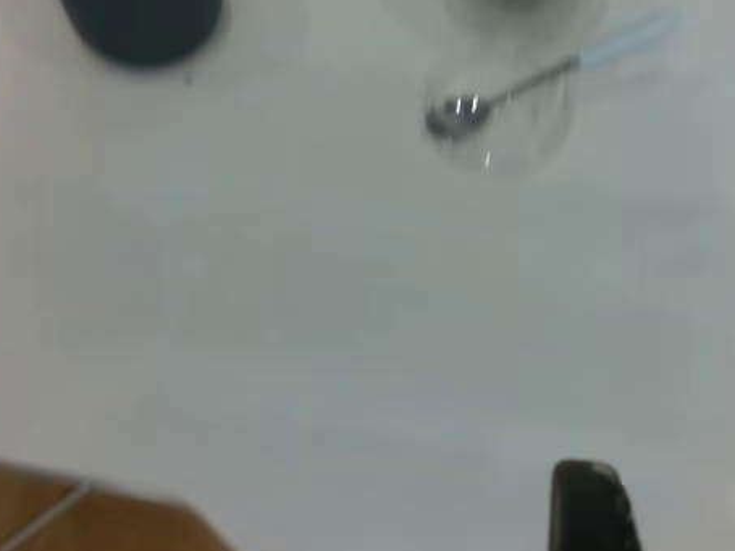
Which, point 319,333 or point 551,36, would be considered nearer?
point 319,333

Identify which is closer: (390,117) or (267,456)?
(267,456)

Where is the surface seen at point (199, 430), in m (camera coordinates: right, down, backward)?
(-0.083, 0.077, -0.496)

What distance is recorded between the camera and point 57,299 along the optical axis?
1.755 feet

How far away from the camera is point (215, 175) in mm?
564

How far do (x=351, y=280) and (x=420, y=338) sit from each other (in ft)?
0.166

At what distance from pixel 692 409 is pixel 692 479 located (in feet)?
0.115

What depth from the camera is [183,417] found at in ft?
1.639

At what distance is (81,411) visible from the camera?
50.5cm

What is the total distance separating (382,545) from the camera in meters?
0.464

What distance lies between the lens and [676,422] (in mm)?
480

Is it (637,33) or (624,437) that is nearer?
(624,437)

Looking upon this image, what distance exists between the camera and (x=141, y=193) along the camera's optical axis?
56.2 cm

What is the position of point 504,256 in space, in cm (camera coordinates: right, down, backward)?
(7.4, -1.0, -52.8)

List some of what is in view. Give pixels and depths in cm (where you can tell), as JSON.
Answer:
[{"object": "clear cup lid", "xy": [499, 125]}, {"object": "spoon", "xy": [553, 76], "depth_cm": 58.0}]

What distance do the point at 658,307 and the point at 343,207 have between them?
179 millimetres

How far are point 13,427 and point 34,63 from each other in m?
0.232

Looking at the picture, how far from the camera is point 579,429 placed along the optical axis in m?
0.482
